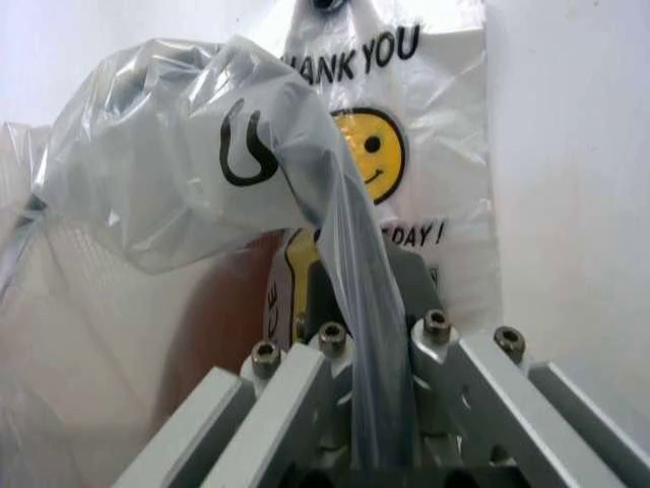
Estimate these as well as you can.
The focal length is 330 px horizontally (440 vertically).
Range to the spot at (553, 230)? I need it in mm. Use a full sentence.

The spot at (553, 230) is at a depth of 340 millimetres.

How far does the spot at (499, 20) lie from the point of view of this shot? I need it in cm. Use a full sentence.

The estimated depth of the spot at (499, 20) from the camera is 32.6 centimetres.

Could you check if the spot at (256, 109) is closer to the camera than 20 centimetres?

yep

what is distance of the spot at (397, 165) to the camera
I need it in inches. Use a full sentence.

Looking through the camera, the spot at (397, 165) is about 14.0 inches away.

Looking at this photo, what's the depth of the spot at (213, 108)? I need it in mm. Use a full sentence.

From where the picture was taken, the spot at (213, 108) is about 104 millimetres away.

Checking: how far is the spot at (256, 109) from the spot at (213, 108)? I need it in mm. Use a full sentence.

Measured in 3D, the distance from the spot at (256, 109) to the spot at (213, 108) is 17 millimetres.

